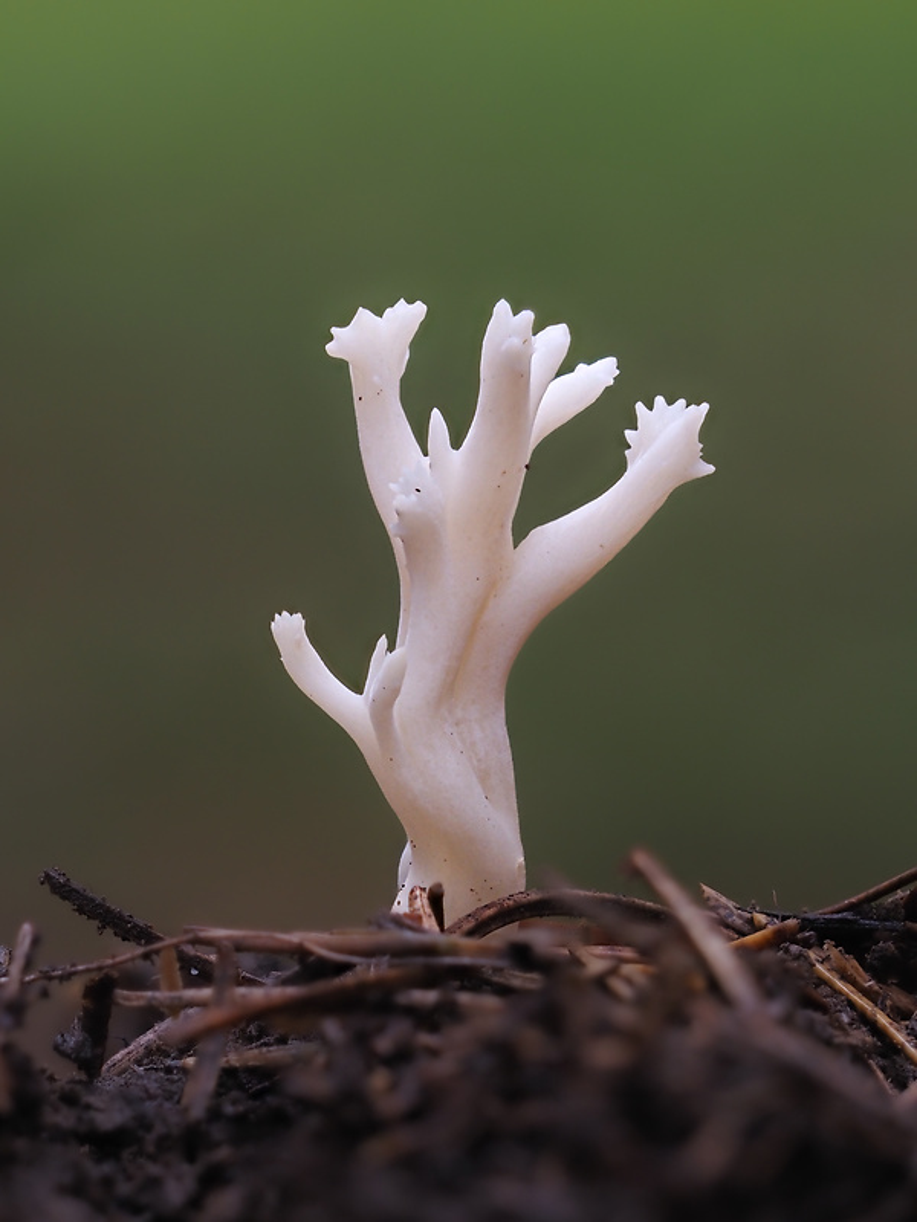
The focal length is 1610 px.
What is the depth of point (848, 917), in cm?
14.4
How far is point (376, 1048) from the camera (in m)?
0.10
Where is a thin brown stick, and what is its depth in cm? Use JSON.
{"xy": [309, 996], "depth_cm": 10.2}
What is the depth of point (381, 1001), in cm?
10.3
